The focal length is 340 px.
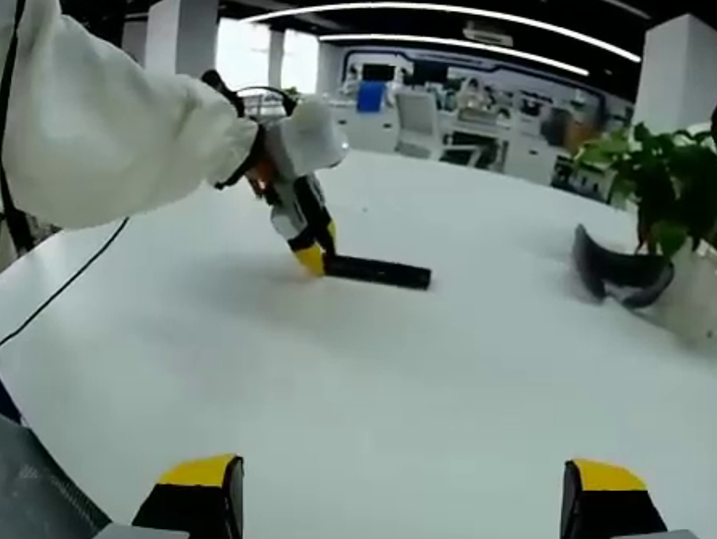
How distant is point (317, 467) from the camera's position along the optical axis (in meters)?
0.204

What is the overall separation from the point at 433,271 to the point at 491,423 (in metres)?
0.240

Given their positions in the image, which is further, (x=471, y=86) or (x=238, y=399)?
(x=471, y=86)

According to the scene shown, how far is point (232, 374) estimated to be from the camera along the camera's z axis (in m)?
0.275

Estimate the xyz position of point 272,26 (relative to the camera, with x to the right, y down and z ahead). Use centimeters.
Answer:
(-149.7, -390.0, 429.7)

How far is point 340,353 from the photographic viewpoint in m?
0.304

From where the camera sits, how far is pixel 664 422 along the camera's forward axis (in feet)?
0.674

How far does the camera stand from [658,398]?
0.233 metres

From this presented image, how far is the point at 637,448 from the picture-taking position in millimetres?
190

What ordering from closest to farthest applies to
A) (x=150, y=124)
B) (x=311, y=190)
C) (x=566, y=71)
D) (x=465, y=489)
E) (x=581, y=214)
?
(x=465, y=489), (x=150, y=124), (x=311, y=190), (x=581, y=214), (x=566, y=71)

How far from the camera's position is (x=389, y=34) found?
461.5 cm

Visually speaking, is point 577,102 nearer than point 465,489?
No

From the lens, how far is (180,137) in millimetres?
260

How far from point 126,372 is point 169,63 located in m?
3.880

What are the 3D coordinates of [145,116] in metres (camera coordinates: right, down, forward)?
(-0.186, -0.133, 0.228)

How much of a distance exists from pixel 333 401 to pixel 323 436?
35mm

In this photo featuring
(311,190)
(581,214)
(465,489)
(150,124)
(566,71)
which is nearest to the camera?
(465,489)

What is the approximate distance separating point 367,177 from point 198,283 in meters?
0.556

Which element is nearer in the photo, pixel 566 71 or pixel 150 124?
pixel 150 124

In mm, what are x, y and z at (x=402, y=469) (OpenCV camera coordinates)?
(28, 137, 203)

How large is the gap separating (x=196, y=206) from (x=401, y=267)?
0.473 m

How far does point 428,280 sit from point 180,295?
30.3cm

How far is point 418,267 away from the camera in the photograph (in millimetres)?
414
